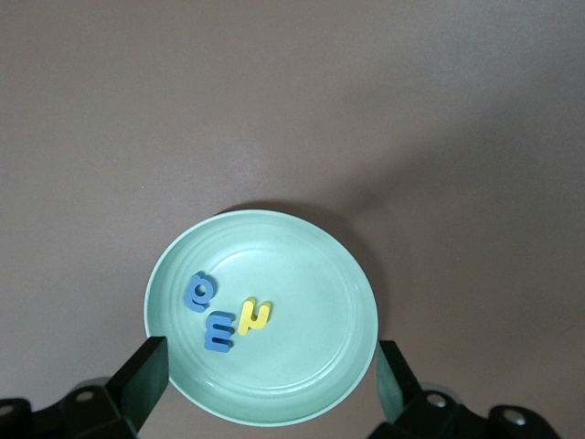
the depth at the green plate at 311,375 (centimeters)? A rough figure will do. Spell it out.
thirty-two centimetres
Where in the image can you see a blue e-shaped letter?
220,332
Measure how far the spot at 165,313 and the spot at 438,43 are from each other. Use centimeters. A rough figure will do. Spell it out.
thirty-two centimetres
How far into the scene is the spot at 253,95, counting from the camera (centimeters)? A rough figure will do. Spell it out.
twenty-nine centimetres
